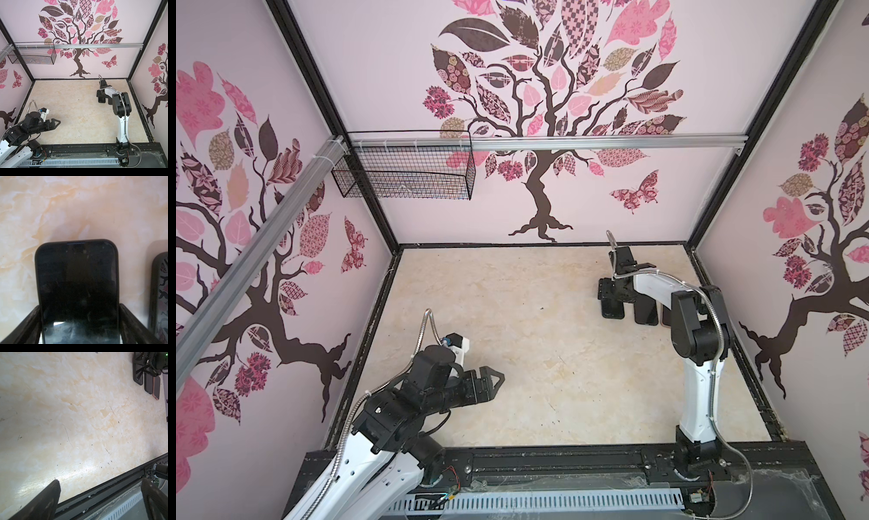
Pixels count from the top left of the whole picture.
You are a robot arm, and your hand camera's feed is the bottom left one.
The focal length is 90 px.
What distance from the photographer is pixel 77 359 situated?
275mm

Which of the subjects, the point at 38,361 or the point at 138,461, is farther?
the point at 138,461

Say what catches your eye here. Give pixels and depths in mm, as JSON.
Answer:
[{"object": "rose-gold-edged phone", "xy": [156, 389], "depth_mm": 482}]

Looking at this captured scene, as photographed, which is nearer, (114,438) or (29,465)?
(29,465)

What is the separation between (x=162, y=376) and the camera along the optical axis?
1.978 ft

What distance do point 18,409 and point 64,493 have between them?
20.6 cm

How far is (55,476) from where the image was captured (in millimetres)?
243

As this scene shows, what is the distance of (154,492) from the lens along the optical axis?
6.7 centimetres

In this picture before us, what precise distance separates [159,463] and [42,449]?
1.880ft

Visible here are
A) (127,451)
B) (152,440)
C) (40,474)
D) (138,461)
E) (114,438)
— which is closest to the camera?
(40,474)

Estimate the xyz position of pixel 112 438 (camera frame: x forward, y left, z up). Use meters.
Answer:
(0.327, -0.105, -0.006)

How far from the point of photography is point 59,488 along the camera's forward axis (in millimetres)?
104

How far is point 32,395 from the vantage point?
0.744ft

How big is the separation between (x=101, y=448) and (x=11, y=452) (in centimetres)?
21.8

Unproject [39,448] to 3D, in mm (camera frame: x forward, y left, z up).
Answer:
(230, 95, -25)

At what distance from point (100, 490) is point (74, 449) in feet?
0.482

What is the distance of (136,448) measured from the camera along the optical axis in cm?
38.9

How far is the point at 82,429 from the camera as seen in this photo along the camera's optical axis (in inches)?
10.90
